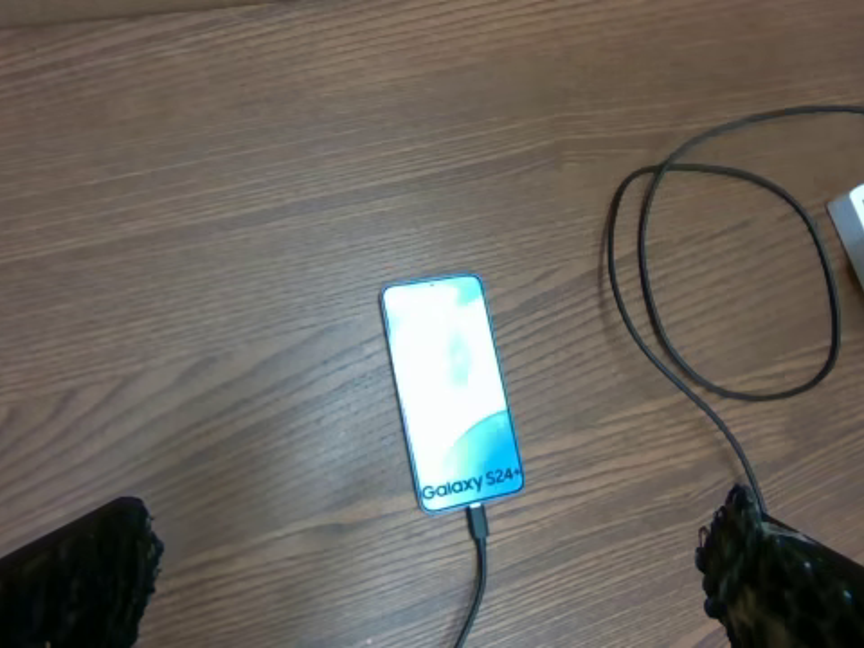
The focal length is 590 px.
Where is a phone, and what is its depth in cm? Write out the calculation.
Position in the image: (436, 321)
Opposite edges: (429, 279), (474, 503)
Apparent size = sqrt((474 - 429)**2 + (503 - 279)**2) = 228 px
True size ~ 15.8 cm
Distance from the camera = focal length * true size / apparent size = 590 * 15.8 / 228 = 40.9 cm
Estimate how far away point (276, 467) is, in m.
0.378
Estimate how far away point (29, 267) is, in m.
0.369
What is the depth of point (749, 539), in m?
0.088
